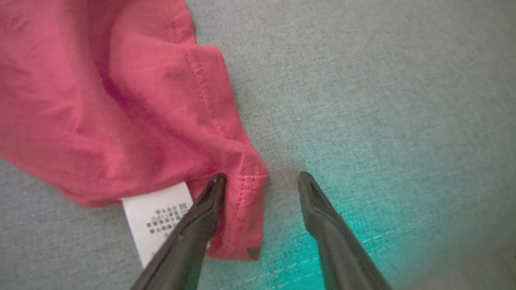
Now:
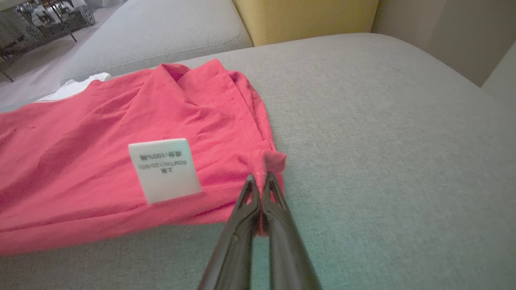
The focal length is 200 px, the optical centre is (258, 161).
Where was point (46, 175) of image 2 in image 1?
out of view
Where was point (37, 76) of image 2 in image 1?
out of view
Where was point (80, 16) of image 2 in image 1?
out of view
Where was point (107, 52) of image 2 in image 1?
out of view
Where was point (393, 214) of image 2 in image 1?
[420, 37]
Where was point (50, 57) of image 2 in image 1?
out of view
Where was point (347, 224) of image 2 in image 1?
[365, 50]
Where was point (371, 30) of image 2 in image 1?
out of view
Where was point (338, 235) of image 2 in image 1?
[354, 62]
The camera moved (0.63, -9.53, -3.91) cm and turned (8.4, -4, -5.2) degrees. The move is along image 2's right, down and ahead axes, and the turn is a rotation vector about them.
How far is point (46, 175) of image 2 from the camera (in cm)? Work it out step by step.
In image 1: out of view, so can't triangulate
Depth by eye: about 19.6 cm
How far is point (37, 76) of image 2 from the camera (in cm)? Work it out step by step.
In image 1: out of view, so can't triangulate
Depth by eye: about 145.1 cm
